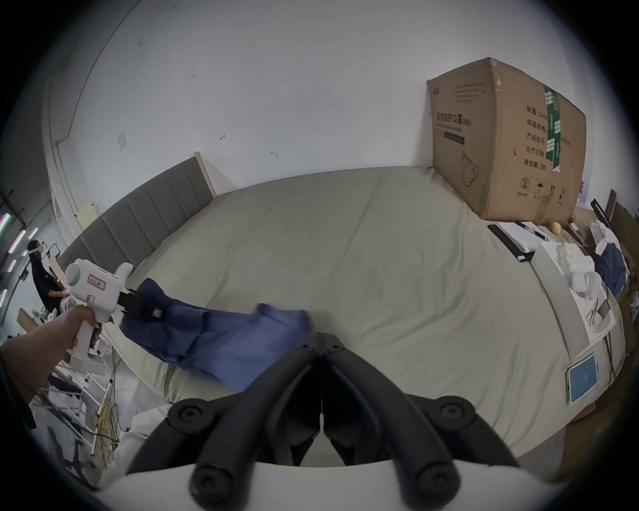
Which has the lower depth value, point 387,276 or point 301,363? Point 301,363, by the look of it.
What's the distance from my viewpoint to point 376,274? A rough figure will do. I'd estimate 37 centimetres.
Point 210,390 is less than 60 centimetres from camera, true? (yes/no) Yes
